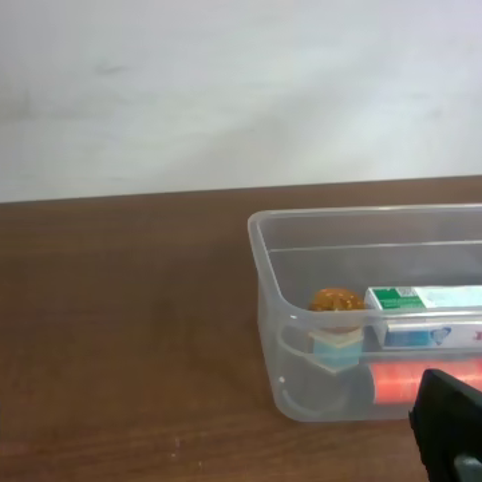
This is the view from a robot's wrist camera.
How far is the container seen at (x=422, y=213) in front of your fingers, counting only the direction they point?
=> About 25 cm.
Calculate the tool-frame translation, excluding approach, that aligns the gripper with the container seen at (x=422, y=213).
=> The gripper should go 17 cm right and 6 cm down.
